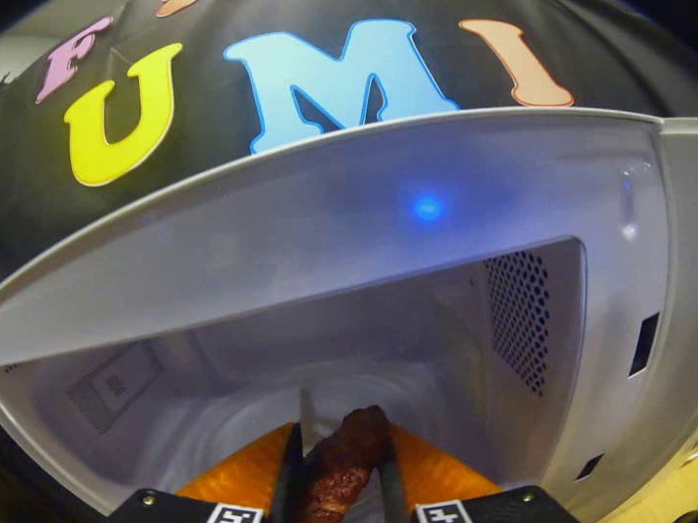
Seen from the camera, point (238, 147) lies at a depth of 44.2 cm.
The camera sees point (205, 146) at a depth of 44.0 cm.
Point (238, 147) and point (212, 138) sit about 5.0 cm from each other.
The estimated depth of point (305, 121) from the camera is 43.7 cm.
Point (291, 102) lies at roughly 43.1 cm from the camera.
